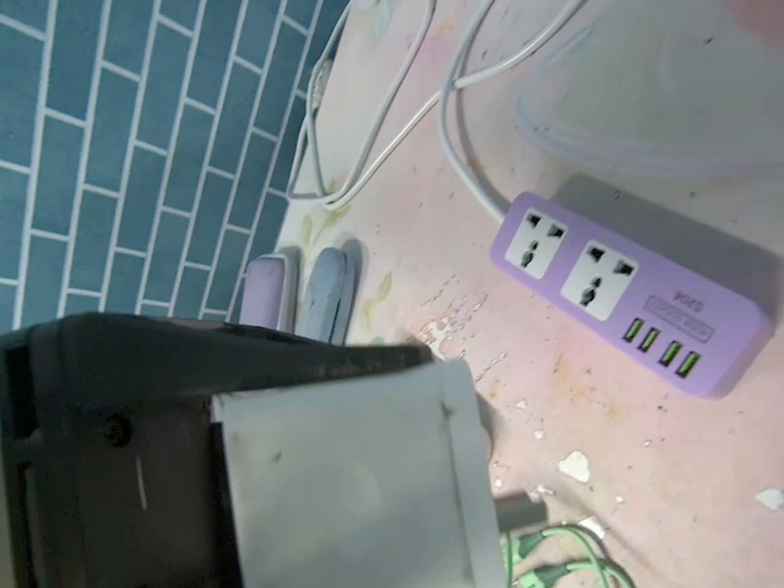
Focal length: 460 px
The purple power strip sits 23 cm from the camera.
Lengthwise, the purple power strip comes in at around 16 cm.
